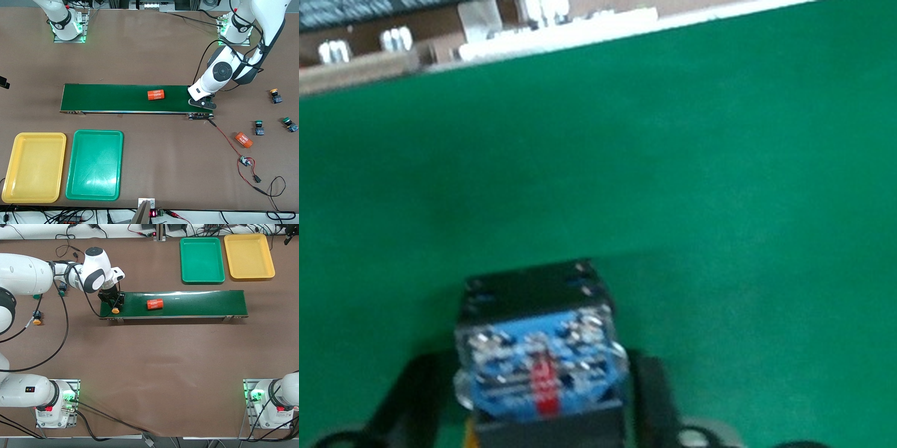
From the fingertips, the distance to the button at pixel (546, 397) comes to 1.7 in.
